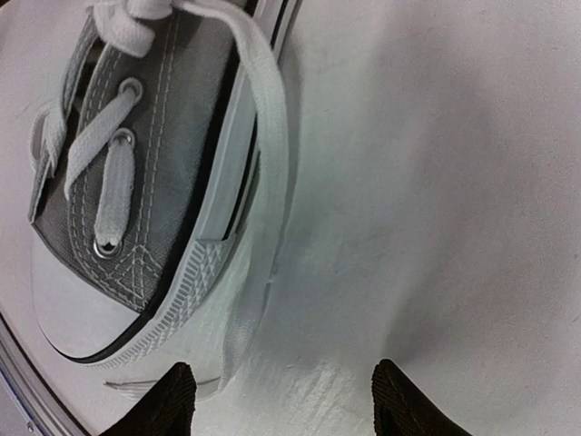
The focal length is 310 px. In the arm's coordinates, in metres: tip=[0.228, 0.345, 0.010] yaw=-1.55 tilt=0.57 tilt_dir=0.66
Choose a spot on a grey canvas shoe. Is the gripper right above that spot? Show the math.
Grey canvas shoe: at (143, 150)
Where the gripper would land: (303, 357)
Error right in the picture ≈ -0.038 m
Error up in the picture ≈ 0.072 m
Picture right, in the arm's axes = (cos(yaw), sin(yaw)) = (cos(-1.55), sin(-1.55)) = (0.021, -1.000)
Picture up, in the arm's axes = (-sin(yaw), cos(yaw)) = (1.000, 0.021)
Move = error right × picture right + error up × picture up = -0.038 × (0.021, -1.000) + 0.072 × (1.000, 0.021) = (0.071, 0.040) m
New position = tip + move = (0.228, 0.345) + (0.071, 0.040) = (0.299, 0.385) m
Length of the move = √(0.071² + 0.040²) = 0.081 m
Lined up (within 0.02 m)? 0.081 ≥ 0.02, so no
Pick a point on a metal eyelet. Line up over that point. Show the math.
Metal eyelet: at (105, 252)
Where the gripper would land: (303, 357)
Error right in the picture ≈ -0.053 m
Error up in the picture ≈ 0.041 m
Picture right, in the arm's axes = (cos(yaw), sin(yaw)) = (cos(-1.55), sin(-1.55)) = (0.021, -1.000)
Picture up, in the arm's axes = (-sin(yaw), cos(yaw)) = (1.000, 0.021)
Move = error right × picture right + error up × picture up = -0.053 × (0.021, -1.000) + 0.041 × (1.000, 0.021) = (0.040, 0.054) m
New position = tip + move = (0.228, 0.345) + (0.040, 0.054) = (0.268, 0.399) m
Length of the move = √(0.040² + 0.054²) = 0.067 m
Lined up to begin with (within 0.02 m)? 0.067 ≥ 0.02, so no
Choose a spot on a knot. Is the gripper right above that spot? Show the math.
Knot: at (120, 29)
Where the gripper would land: (303, 357)
Error right in the picture ≈ -0.038 m
Error up in the picture ≈ 0.106 m
Picture right, in the arm's axes = (cos(yaw), sin(yaw)) = (cos(-1.55), sin(-1.55)) = (0.021, -1.000)
Picture up, in the arm's axes = (-sin(yaw), cos(yaw)) = (1.000, 0.021)
Move = error right × picture right + error up × picture up = -0.038 × (0.021, -1.000) + 0.106 × (1.000, 0.021) = (0.105, 0.040) m
New position = tip + move = (0.228, 0.345) + (0.105, 0.040) = (0.333, 0.385) m
Length of the move = √(0.105² + 0.040²) = 0.112 m
Lined up (within 0.02 m)? 0.112 ≥ 0.02, so no
